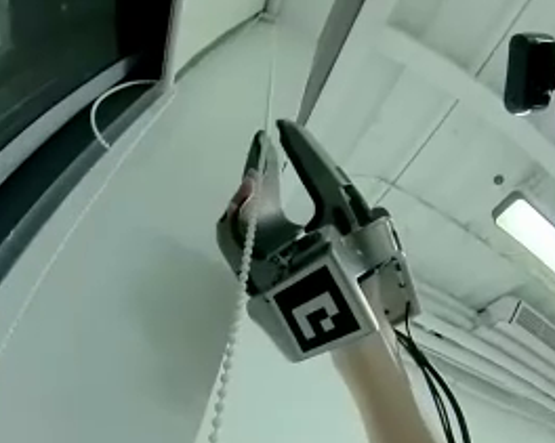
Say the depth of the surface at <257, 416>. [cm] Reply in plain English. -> 176.0 cm, roughly.
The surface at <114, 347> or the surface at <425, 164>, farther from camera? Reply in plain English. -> The surface at <425, 164> is farther.
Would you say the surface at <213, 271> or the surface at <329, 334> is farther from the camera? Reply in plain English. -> Looks like the surface at <213, 271>.
